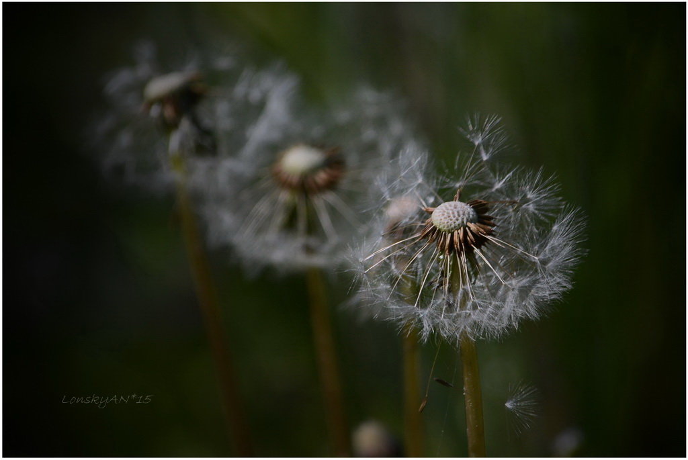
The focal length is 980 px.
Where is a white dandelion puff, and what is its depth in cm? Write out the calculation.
Position in the image: (295, 172)
Edge pixels: (215, 244), (385, 93)
Size in pixels = √((385 - 215)² + (244 - 93)²) = 227 px
Actual size ≈ 5.3 cm
Depth = focal length × actual size / size in pixels = 980 × 5.3 / 227 = 22.9 cm
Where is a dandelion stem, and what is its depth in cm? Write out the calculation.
Position in the image: (211, 315)
Edge pixels: (173, 152), (245, 455)
Size in pixels = √((245 - 173)² + (455 - 152)²) = 311 px
Actual size ≈ 6.7 cm
Depth = focal length × actual size / size in pixels = 980 × 6.7 / 311 = 21.1 cm
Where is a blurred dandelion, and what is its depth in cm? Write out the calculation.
Position in the image: (162, 160)
Edge pixels: (138, 47), (244, 456)
Size in pixels = √((244 - 138)² + (456 - 47)²) = 423 px
Actual size ≈ 9.4 cm
Depth = focal length × actual size / size in pixels = 980 × 9.4 / 423 = 21.8 cm
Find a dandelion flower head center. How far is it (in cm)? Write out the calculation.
Position in the image: (308, 169)
Edge pixels: (273, 170), (343, 168)
Size in pixels = √((343 - 273)² + (170 - 168)²) = 70 px
Actual size ≈ 1.5 cm
Depth = focal length × actual size / size in pixels = 980 × 1.5 / 70 = 21.0 cm
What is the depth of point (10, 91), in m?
0.237
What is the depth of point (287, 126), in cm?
22.8
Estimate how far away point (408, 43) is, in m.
0.260
